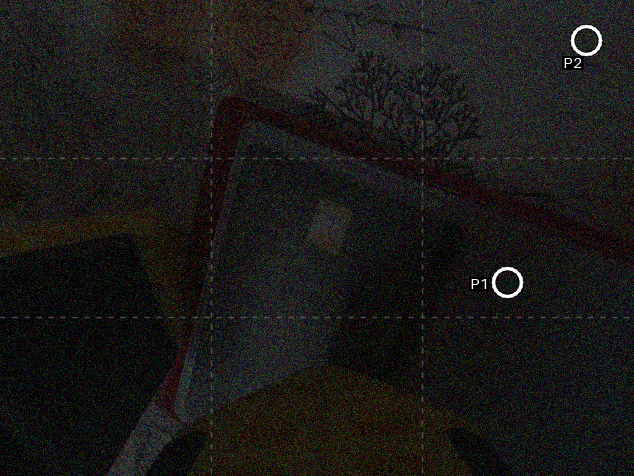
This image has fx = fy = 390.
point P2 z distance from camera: 0.069 m.
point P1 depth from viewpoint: 0.075 m.
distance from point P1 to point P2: 0.046 m.
